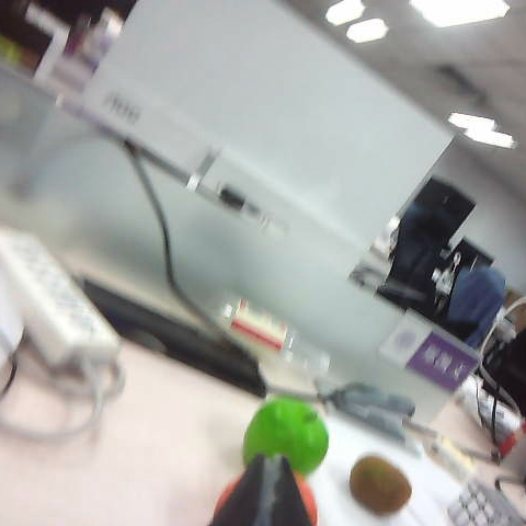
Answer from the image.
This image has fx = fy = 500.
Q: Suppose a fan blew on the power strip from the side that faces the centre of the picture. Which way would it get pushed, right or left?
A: left
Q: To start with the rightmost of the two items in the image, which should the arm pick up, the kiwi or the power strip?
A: the kiwi
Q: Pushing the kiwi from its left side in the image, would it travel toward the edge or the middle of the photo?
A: the edge
